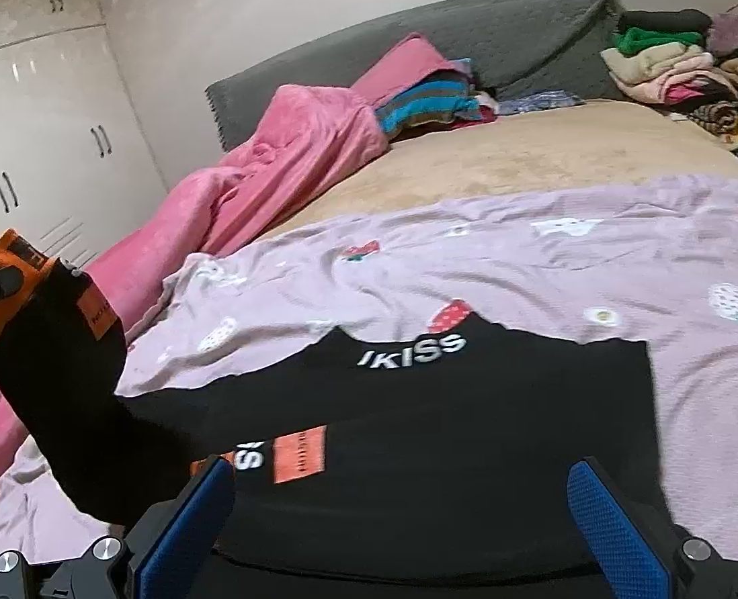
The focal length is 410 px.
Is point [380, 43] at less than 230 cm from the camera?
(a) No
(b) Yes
(b)

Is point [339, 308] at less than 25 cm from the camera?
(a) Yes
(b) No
(b)

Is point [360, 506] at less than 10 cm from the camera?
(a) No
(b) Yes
(a)

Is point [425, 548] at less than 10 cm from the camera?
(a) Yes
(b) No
(b)

